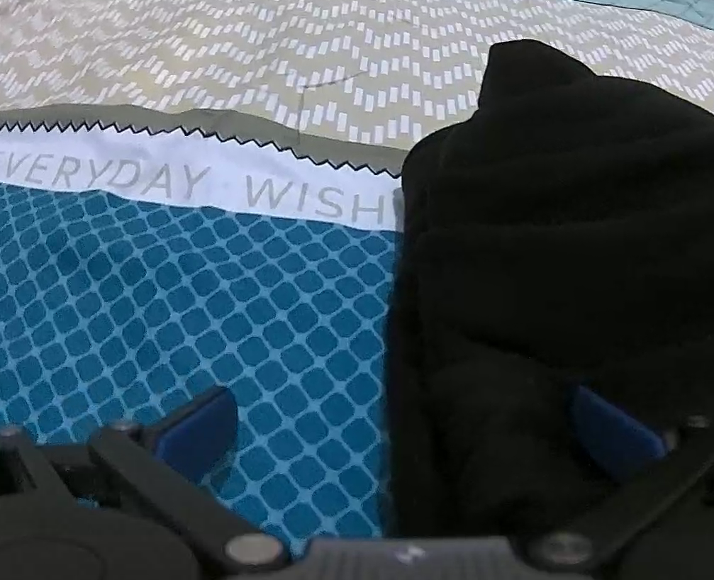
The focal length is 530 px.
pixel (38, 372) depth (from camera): 0.171 meters
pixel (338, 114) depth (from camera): 0.272 meters
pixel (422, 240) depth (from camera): 0.168 meters
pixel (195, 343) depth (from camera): 0.184 meters
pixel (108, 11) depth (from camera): 0.356 meters
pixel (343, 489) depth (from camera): 0.160 meters
